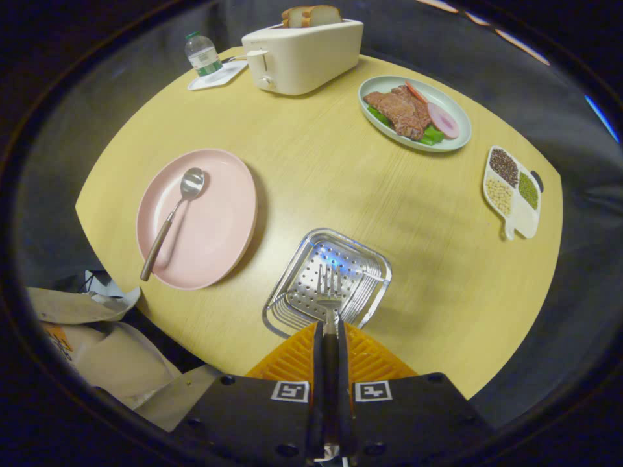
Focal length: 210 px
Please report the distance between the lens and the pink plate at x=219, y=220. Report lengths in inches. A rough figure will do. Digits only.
11
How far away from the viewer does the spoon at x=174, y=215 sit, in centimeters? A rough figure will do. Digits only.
28
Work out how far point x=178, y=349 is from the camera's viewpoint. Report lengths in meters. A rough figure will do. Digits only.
0.26
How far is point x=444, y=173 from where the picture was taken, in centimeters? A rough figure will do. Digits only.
28
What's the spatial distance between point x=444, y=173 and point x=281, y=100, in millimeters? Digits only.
321
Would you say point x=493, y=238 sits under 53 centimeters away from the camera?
Yes.
